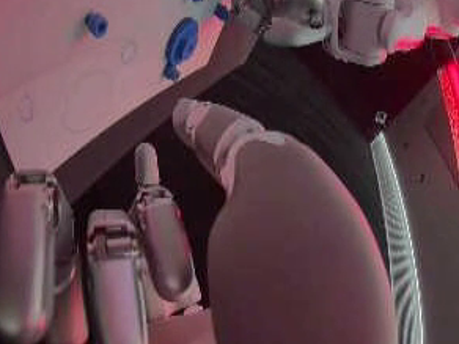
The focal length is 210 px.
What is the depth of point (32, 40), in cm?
9.3
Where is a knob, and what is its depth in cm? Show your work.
Location: (179, 44)
Edges: (166, 75), (194, 19)
Size in pixels = sqrt((194 - 166)^2 + (75 - 19)^2) = 63 px
Physical size ≈ 7.6 cm
Distance = focal length * physical size / size in pixels = 210 * 7.6 / 63 = 25.3 cm
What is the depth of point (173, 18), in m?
0.229
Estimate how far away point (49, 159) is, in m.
0.185
